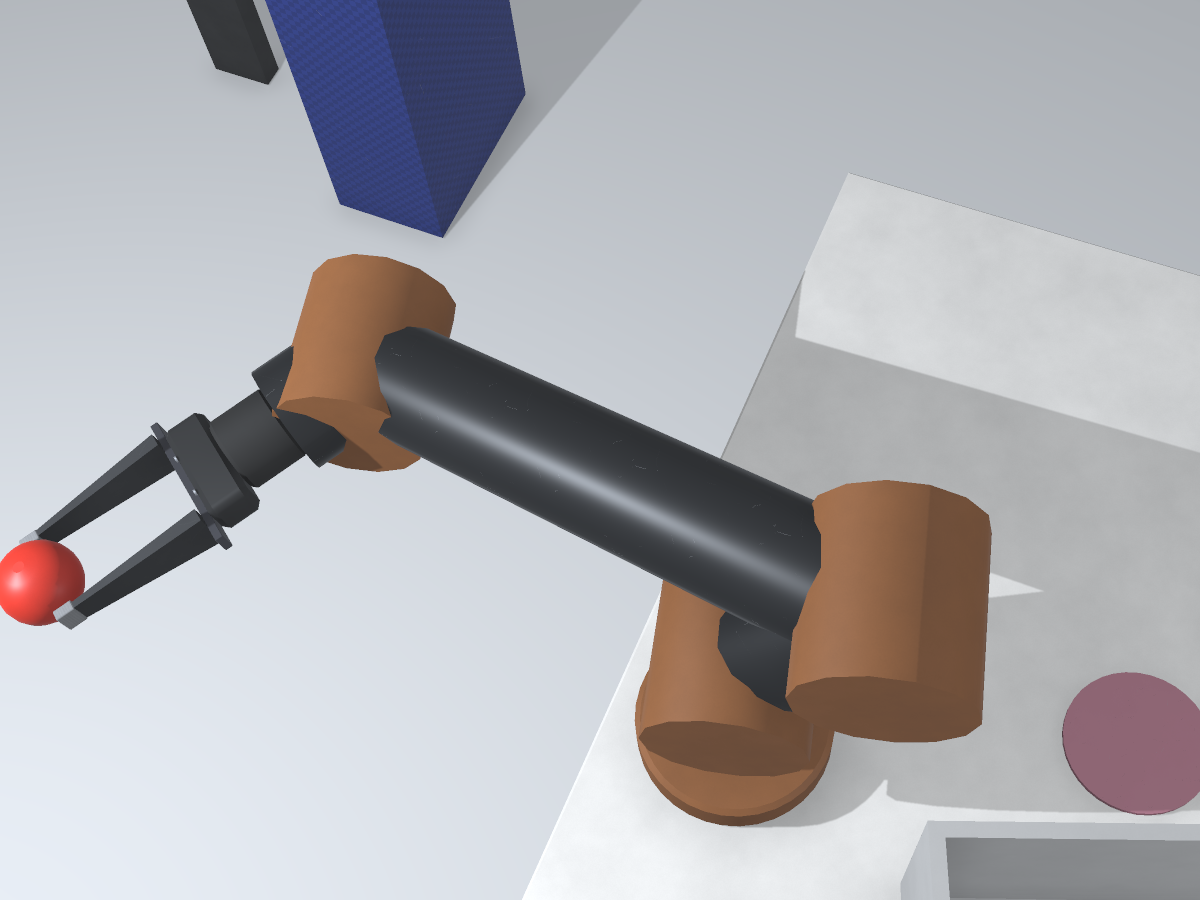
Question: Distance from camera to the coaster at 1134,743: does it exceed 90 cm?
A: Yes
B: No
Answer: A

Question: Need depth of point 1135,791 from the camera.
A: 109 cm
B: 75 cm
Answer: A

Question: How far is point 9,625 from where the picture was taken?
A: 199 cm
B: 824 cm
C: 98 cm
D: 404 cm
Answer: A

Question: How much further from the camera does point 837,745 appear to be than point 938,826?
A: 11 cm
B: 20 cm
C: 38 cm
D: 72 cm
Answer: B

